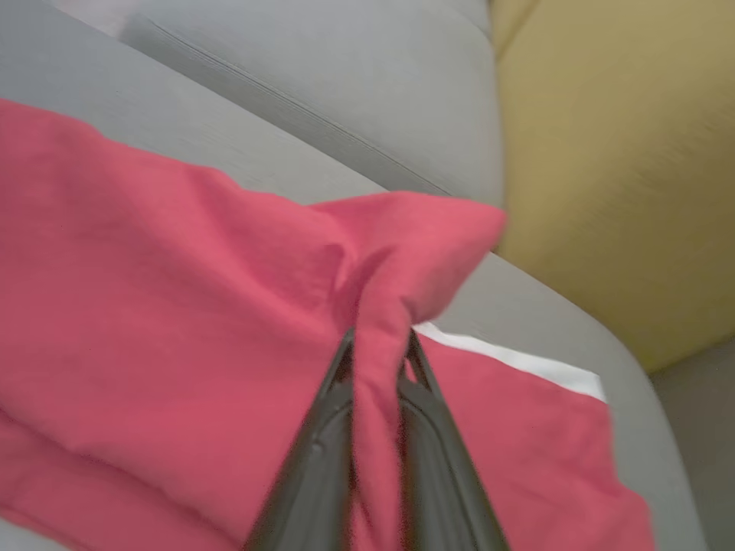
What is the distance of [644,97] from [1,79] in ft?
1.857

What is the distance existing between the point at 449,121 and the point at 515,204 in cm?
17.3

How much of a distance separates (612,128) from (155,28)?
53.8 centimetres

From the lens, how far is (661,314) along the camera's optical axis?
0.469 meters

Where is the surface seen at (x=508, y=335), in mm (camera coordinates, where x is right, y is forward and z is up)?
(115, 302, -49)

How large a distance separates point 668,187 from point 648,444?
0.256 meters

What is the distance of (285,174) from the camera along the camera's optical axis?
307 mm

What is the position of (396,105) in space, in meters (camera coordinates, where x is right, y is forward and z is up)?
(0.041, 0.545, 0.237)

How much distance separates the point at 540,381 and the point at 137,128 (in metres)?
0.312

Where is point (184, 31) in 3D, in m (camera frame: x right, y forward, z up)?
(-0.211, 0.452, 0.281)

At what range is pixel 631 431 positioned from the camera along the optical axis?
313 millimetres

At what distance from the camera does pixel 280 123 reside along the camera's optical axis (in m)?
0.463

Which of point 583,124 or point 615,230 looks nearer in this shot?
point 615,230

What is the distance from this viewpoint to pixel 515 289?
376 mm

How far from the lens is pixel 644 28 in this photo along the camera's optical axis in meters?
0.500

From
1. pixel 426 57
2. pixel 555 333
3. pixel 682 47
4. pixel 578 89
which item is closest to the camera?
pixel 555 333

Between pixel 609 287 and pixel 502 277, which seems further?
pixel 609 287

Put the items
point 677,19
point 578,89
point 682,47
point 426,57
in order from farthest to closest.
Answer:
point 426,57 → point 578,89 → point 677,19 → point 682,47

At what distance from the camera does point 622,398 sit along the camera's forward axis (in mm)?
344

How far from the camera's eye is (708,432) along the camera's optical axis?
0.457 meters

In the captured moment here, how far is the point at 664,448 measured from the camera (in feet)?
1.078

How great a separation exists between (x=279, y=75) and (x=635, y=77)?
42.4 centimetres

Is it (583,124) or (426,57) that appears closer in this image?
(583,124)
